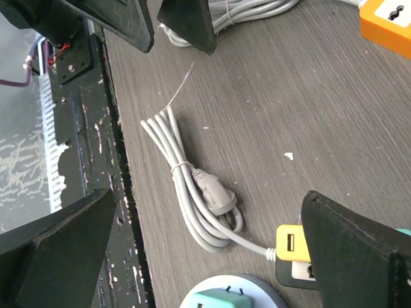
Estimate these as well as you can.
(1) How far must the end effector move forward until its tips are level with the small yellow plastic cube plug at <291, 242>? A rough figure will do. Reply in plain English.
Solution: Around 21 millimeters forward.
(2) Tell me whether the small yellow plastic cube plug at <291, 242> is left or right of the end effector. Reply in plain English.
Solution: Easy: right.
